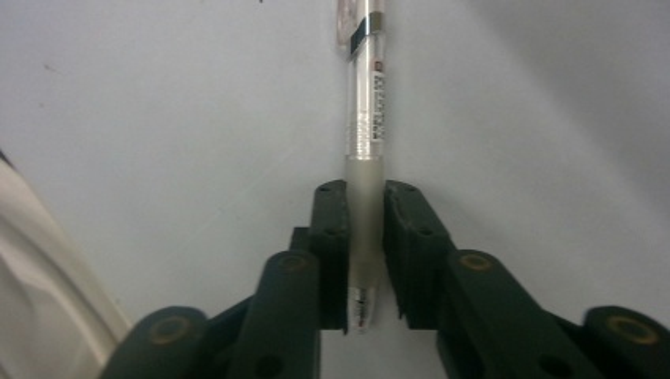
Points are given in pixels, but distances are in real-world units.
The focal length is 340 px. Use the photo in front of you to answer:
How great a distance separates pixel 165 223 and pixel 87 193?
1.36 inches

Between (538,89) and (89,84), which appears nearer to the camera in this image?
(538,89)

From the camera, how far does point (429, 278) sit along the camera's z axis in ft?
0.244

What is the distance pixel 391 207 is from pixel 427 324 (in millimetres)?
28

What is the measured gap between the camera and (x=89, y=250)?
132mm

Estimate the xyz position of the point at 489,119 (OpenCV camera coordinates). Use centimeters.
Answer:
(4.8, -2.2, 10.7)

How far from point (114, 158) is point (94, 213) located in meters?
0.023

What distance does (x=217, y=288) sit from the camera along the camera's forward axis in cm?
12.4

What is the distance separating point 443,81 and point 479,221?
46 mm

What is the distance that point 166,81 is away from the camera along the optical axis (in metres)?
0.124

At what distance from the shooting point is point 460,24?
108 mm

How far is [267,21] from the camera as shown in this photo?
0.117 meters

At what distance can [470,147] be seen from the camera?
4.27 inches

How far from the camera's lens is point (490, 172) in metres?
0.108

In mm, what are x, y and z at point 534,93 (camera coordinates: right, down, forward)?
(62, -29, 105)

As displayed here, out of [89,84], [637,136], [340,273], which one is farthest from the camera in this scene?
[89,84]

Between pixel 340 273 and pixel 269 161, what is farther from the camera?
pixel 269 161
